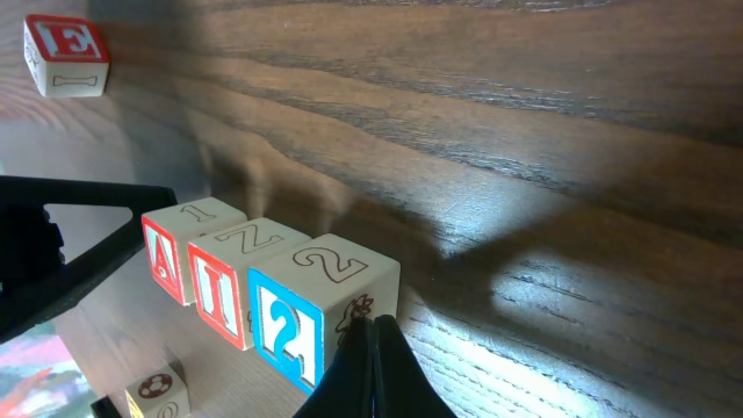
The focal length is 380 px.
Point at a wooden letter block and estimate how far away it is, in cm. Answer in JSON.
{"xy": [225, 251], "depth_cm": 11.6}
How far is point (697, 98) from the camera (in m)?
0.06
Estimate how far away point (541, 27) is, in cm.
6.9
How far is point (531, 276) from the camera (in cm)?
8.2
